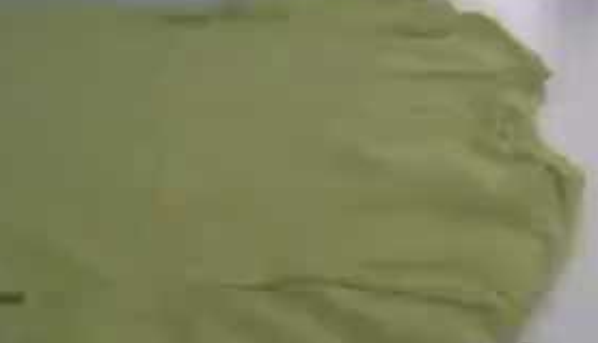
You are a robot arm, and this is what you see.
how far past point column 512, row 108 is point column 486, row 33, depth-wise 88 millimetres
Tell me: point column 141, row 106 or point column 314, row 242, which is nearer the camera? Point column 314, row 242
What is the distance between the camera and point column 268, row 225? 303 millimetres
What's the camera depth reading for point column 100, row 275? 282 millimetres
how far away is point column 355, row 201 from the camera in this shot 315 millimetres
